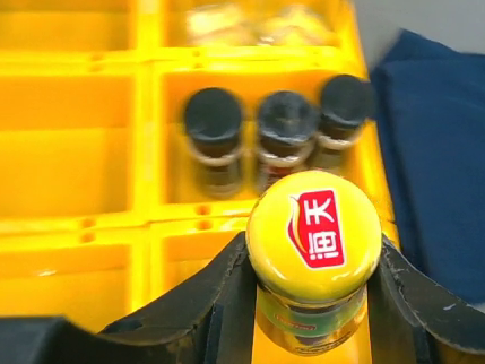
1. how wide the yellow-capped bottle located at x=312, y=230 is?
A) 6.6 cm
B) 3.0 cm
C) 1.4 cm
B) 3.0 cm
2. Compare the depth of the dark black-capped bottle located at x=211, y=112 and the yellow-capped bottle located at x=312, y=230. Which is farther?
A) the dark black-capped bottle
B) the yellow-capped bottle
A) the dark black-capped bottle
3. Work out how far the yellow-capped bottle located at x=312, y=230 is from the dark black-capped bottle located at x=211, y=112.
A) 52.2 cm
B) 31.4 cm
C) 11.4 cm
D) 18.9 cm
D) 18.9 cm
